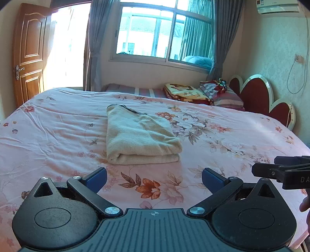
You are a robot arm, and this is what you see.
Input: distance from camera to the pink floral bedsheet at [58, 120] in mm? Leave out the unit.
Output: 434
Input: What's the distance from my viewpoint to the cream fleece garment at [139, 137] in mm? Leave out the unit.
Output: 363
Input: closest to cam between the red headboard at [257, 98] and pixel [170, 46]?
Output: red headboard at [257, 98]
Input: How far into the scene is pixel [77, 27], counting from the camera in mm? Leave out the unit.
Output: 1656
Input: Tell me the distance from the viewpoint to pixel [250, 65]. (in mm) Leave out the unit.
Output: 1636
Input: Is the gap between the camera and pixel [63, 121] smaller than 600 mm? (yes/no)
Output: yes
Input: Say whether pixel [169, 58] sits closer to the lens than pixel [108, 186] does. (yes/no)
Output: no
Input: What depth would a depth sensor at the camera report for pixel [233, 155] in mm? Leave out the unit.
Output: 434
